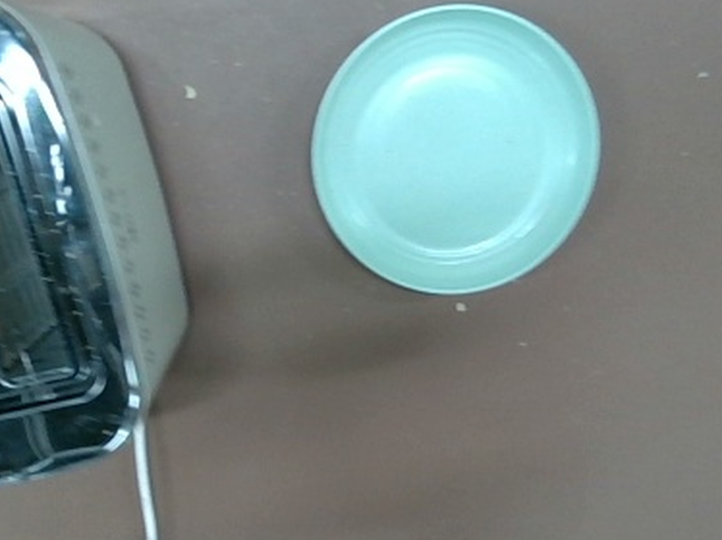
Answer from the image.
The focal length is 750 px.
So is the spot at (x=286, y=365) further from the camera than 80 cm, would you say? no
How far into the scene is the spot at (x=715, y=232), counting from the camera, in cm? 58.0 cm
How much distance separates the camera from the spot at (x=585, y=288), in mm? 583 mm
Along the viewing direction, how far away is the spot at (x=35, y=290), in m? 0.382 m
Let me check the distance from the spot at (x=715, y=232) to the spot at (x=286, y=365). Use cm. 34.2 cm
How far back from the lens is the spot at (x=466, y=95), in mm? 536 mm
